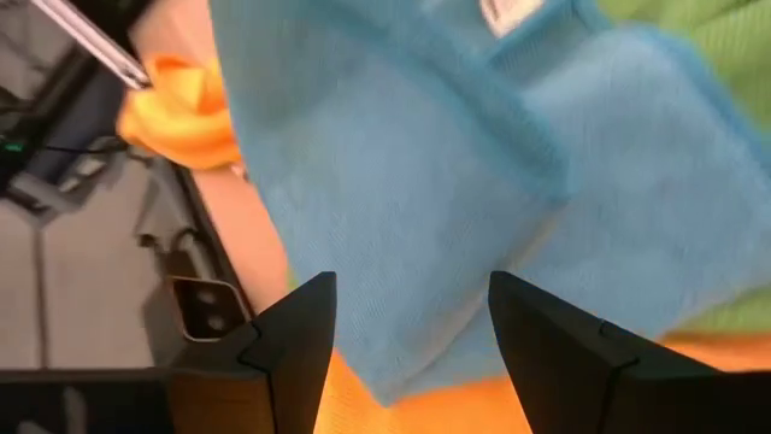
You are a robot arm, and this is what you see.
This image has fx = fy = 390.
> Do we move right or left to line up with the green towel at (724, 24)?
Right.
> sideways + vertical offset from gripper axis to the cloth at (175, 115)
Left 0.15m, up 0.03m.
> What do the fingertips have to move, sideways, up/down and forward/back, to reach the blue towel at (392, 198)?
Left 0.01m, up 0.01m, forward 0.04m.
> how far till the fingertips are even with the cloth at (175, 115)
0.18m.
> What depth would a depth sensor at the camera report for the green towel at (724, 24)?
0.12m.
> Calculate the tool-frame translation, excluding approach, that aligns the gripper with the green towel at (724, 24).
Right 0.10m, up 0.07m.
